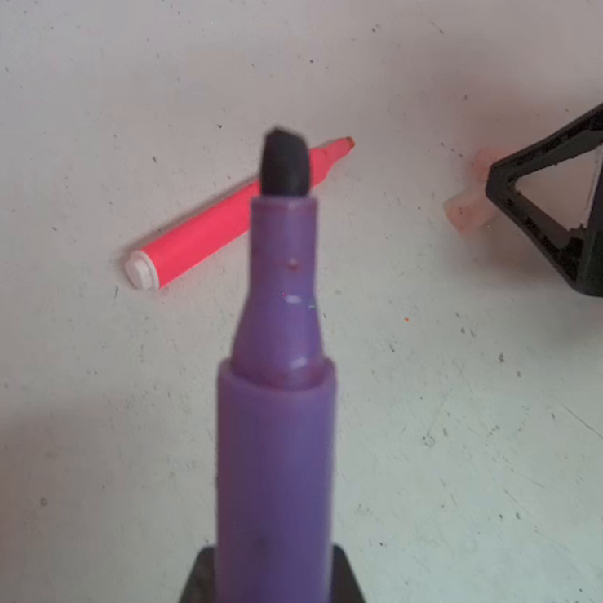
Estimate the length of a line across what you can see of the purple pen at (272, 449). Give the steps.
Actual size ≈ 1.3 cm
Edges: (217, 448), (332, 451)
Size in pixels = √((332 - 217)² + (451 - 448)²) = 115 px
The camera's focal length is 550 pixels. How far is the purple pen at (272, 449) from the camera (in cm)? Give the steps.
Distance = focal length × actual size / size in pixels = 550 × 1.3 / 115 = 6.2 cm
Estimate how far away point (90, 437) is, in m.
0.174
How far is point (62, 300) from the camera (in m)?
0.189
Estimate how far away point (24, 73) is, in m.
0.224
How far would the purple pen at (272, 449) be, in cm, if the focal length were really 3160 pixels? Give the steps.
Distance = focal length × actual size / size in pixels = 3160 × 1.3 / 115 = 35.7 cm
